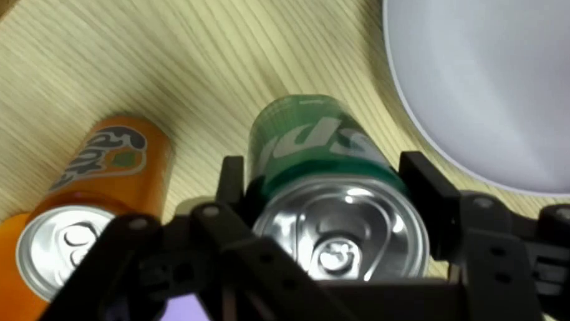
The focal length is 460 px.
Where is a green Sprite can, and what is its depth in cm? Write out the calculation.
Pixel: (341, 220)
Edges: (254, 192), (403, 183)
Apparent size = sqrt((403 - 254)**2 + (192 - 183)**2) = 149 px
Physical size ~ 4.5 cm
Depth = focal length * physical size / apparent size = 460 * 4.5 / 149 = 13.9 cm
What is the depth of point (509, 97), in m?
0.277
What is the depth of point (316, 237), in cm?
13.8
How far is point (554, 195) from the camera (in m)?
0.293
